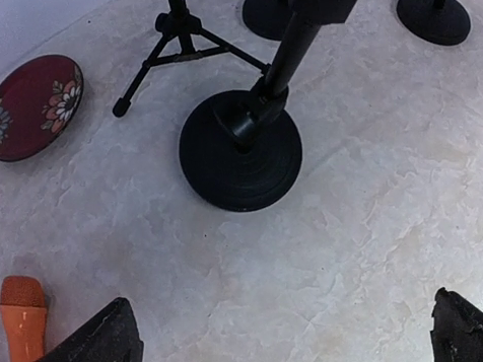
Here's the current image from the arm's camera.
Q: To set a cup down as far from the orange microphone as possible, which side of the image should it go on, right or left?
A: Right.
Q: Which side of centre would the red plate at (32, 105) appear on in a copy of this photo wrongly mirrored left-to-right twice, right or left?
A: Left.
